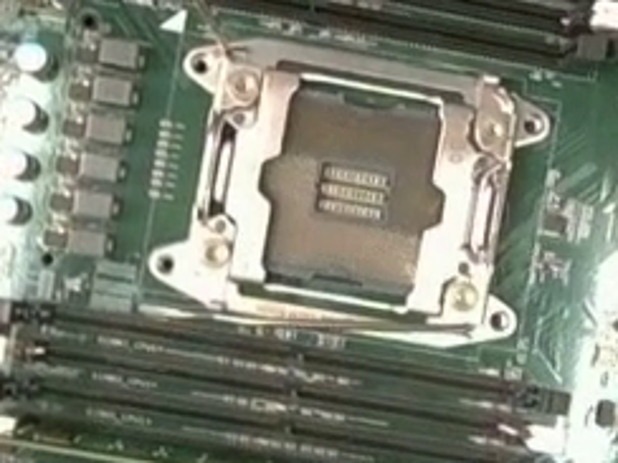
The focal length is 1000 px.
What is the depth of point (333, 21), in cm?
27.6
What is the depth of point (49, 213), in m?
0.274
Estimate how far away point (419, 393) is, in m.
0.278
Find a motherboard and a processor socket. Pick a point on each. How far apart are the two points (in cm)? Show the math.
Motherboard: at (277, 254), depth: about 27.6 cm
Processor socket: at (355, 173), depth: about 27.7 cm
Gap across the image: about 3.1 cm
Depth gap = 27.7 - 27.6 = 0.1 cm
Straight-line distance = sqrt(gap across the image^2 + depth gap^2) = sqrt(3.1^2 + 0.1^2) = 3.1 cm
